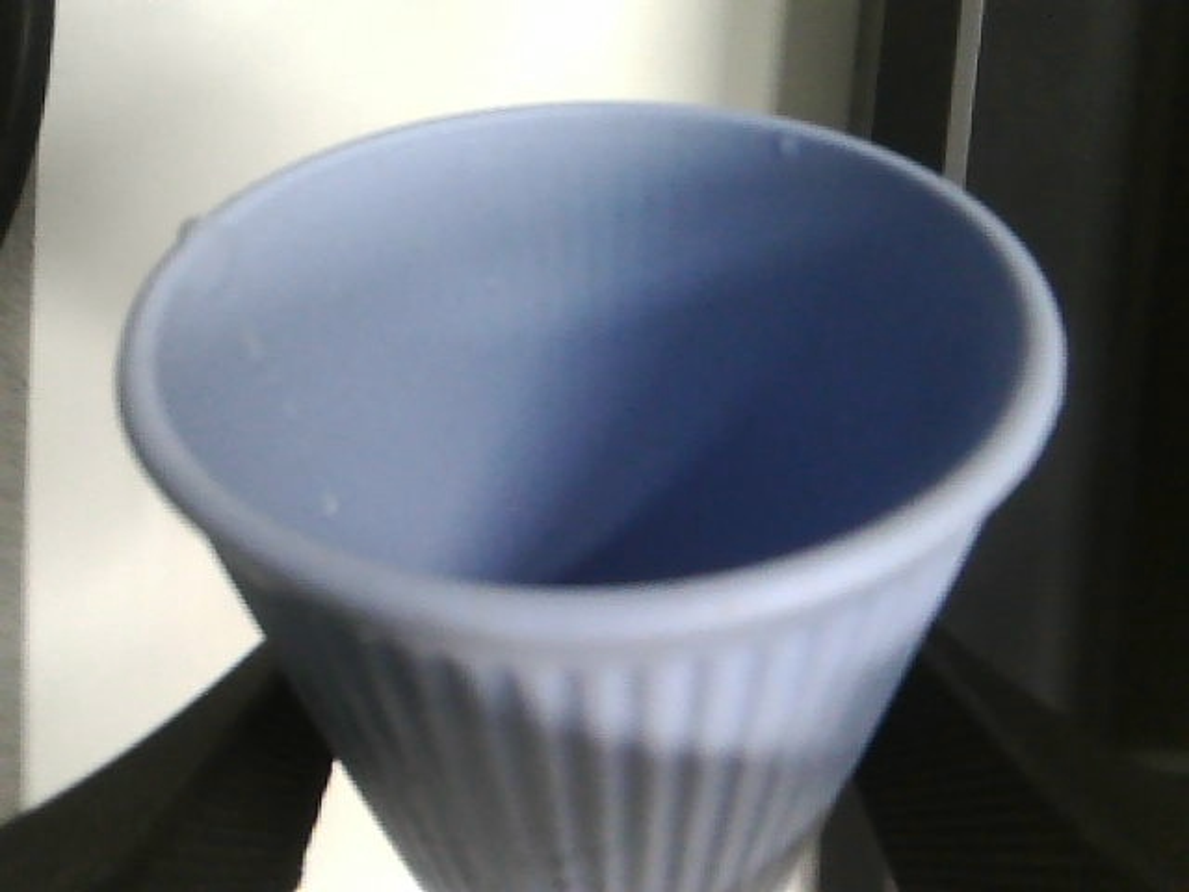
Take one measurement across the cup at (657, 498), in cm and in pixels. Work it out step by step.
True size: about 6.2 cm
Edge pixels: (171, 498), (1002, 498)
Size in pixels = 1002 - 171 = 831 px
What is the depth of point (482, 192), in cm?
13.0
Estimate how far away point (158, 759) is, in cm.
8.1
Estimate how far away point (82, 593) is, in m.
0.38
